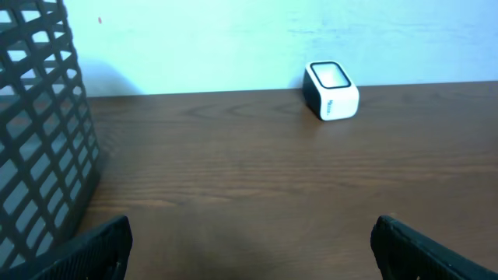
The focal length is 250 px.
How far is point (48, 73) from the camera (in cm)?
24.3
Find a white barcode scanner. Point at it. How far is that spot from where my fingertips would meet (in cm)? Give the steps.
Where the fingertips would meet: pixel (248, 229), depth ≈ 9.5 cm
White barcode scanner: pixel (331, 92), depth ≈ 50.4 cm
Ahead = object depth − fingertip depth = 50.4 − 9.5 = 40.9 cm
Right of the fingertips ≈ 16.0 cm
Down from the fingertips ≈ -12.8 cm
Straight-line distance = √(ahead² + right² + down²) = √(40.9² + 16.0² + (-12.8)²) = 45.7 cm
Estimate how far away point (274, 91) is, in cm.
64.7
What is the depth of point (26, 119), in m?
0.213
